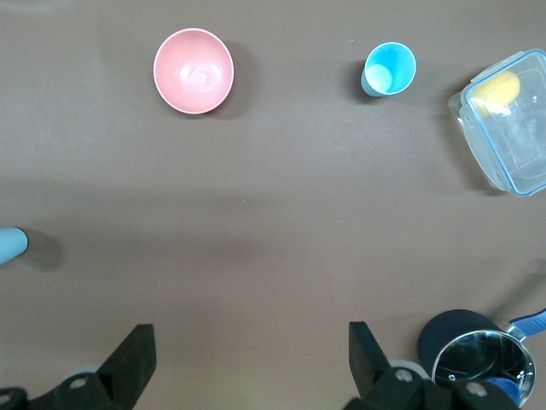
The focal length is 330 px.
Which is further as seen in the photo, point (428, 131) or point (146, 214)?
point (146, 214)

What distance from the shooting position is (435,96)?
1.865ft

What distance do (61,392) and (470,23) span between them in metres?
0.695

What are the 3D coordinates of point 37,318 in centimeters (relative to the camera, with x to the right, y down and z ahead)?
(-49.8, 23.4, 68.4)

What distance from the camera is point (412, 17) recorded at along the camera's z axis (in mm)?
549

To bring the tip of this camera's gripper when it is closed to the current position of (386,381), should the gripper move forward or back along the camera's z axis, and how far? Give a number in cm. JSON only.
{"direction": "back", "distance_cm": 6.2}

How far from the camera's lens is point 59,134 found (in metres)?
0.614

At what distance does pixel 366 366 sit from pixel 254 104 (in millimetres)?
529

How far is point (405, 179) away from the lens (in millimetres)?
595

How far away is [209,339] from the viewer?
0.671 meters

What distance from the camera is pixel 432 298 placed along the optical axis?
0.631 metres

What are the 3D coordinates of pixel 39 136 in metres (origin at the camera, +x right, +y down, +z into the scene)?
(-0.444, -0.132, 0.617)

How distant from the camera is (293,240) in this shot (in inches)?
24.63

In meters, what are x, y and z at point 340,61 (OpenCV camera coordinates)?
(0.113, -0.249, 0.567)

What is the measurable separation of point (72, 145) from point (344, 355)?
66.8 centimetres

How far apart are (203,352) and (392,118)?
586 millimetres

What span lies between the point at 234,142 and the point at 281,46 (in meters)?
0.184

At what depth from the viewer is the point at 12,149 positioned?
0.624 metres

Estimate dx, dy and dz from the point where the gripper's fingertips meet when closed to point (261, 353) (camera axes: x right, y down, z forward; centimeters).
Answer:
(-1.7, 23.9, 50.7)

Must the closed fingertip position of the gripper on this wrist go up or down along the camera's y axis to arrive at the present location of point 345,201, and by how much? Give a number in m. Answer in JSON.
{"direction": "up", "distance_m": 0.069}

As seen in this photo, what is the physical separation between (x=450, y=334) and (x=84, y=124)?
2.521 feet

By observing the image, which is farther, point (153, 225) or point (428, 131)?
point (153, 225)

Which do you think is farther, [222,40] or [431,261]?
[431,261]

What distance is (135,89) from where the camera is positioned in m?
0.593

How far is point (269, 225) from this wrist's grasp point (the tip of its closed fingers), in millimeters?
459
